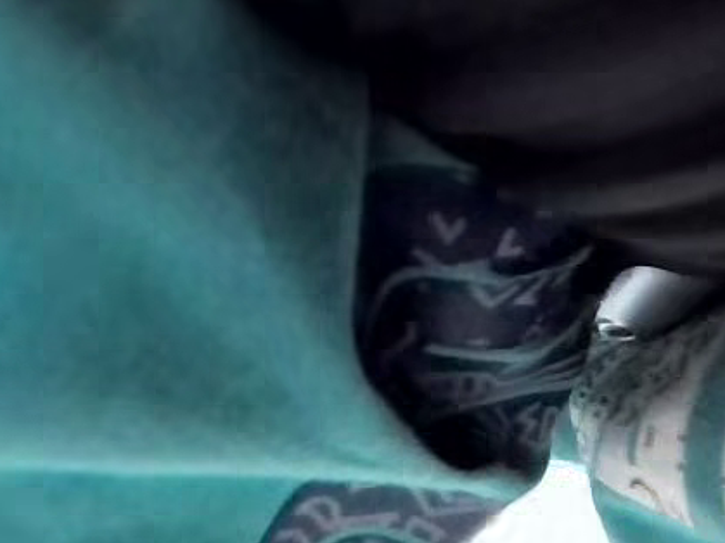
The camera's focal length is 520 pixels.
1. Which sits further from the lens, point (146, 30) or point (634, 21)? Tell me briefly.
Farther: point (146, 30)
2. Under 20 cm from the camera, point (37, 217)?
yes
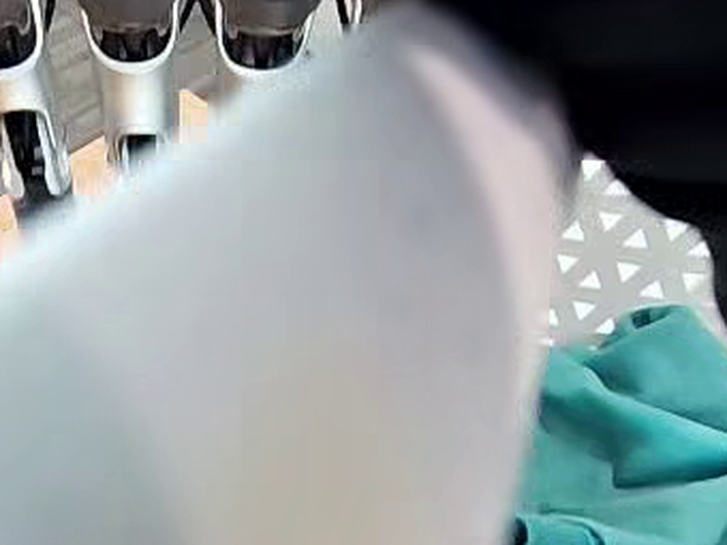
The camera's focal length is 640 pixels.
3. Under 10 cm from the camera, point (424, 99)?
yes
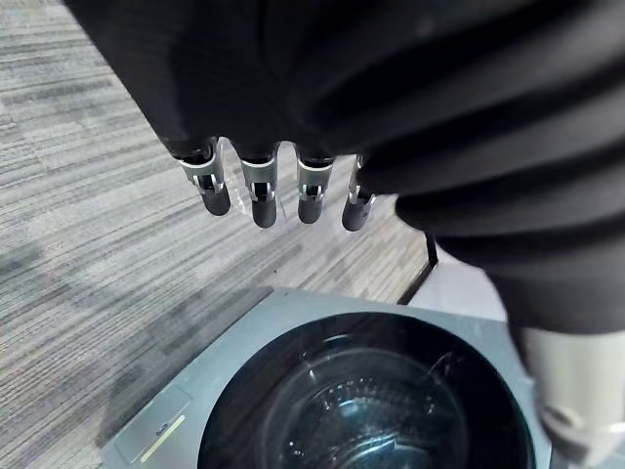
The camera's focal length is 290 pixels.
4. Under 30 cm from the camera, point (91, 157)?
no
